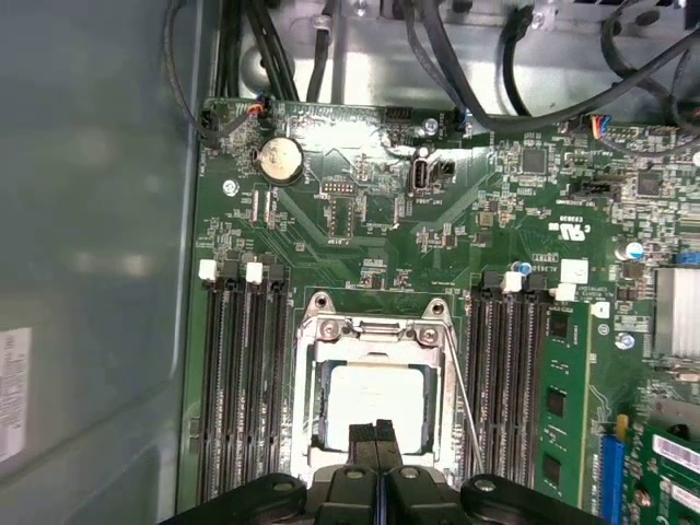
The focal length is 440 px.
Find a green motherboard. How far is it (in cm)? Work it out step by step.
Location: (411, 230)
Opposite edges: (191, 304), (654, 324)
Span in pixels = √((654 − 191)² + (324 − 304)²) = 463 px
Real span ≈ 22.4 cm
Depth = focal length × real span ÷ span in pixels = 440 × 22.4 ÷ 463 = 21.3 cm
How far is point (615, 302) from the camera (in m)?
0.210
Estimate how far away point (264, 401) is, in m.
0.203
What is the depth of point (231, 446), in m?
0.201
